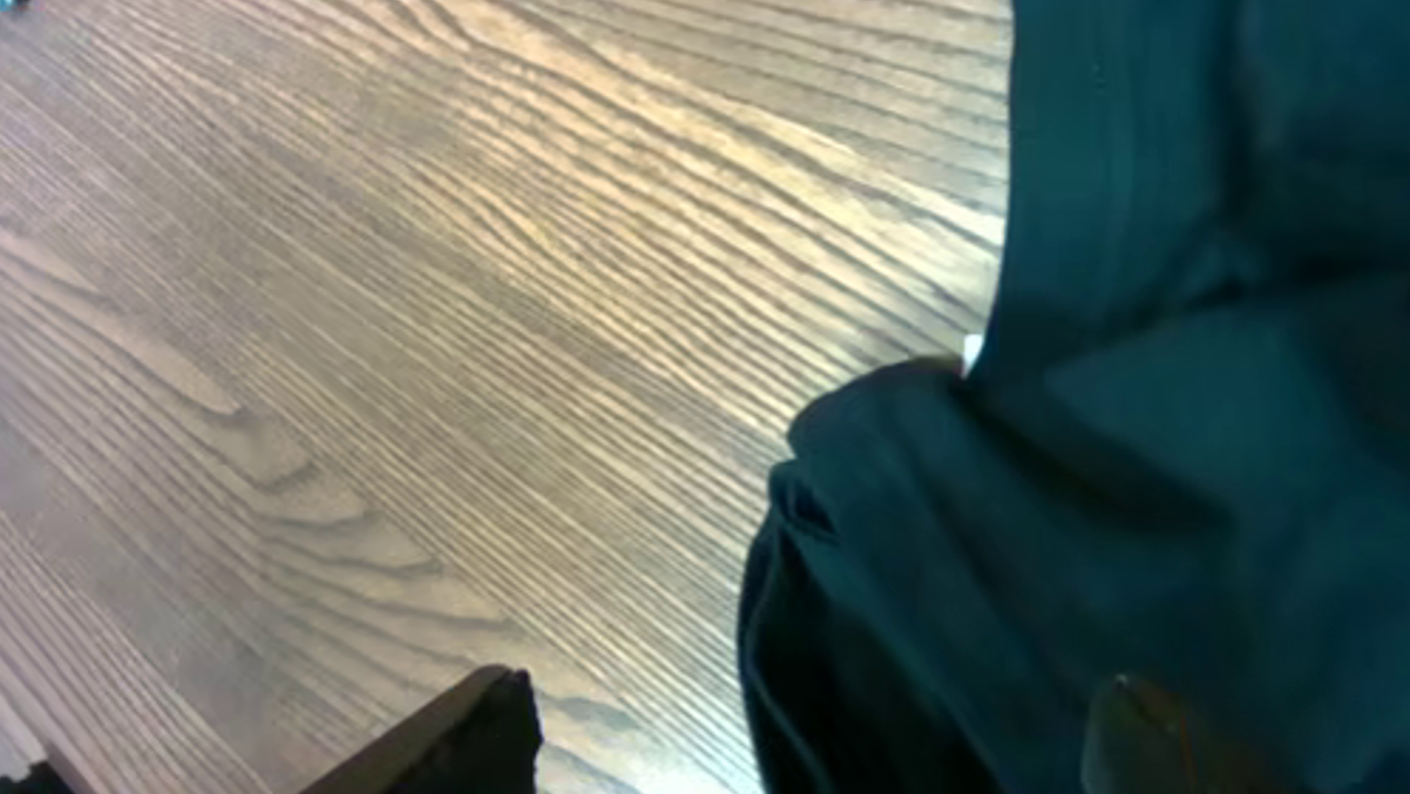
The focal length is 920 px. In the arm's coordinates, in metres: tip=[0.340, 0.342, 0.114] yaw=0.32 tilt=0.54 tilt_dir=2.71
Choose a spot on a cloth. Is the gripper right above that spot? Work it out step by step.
Cloth: pixel (1306, 480)
Spot straight below the gripper: (1012, 521)
Offset right in the picture ≈ 0.054 m
Offset up in the picture ≈ 0.013 m
Picture right, in the arm's axes = (cos(yaw), sin(yaw)) = (cos(0.32), sin(0.32)) = (0.949, 0.315)
Picture up, in the arm's axes = (-sin(yaw), cos(yaw)) = (-0.315, 0.949)
Move = offset right × picture right + offset up × picture up = 0.054 × (0.949, 0.315) + 0.013 × (-0.315, 0.949) = (0.047, 0.029) m
Target = tip + move = (0.340, 0.342) + (0.047, 0.029) = (0.387, 0.371) m
Distance to move = √(0.047² + 0.029²) = 0.055 m
Lined up (within 0.02 m)? 0.055 ≥ 0.02, so no
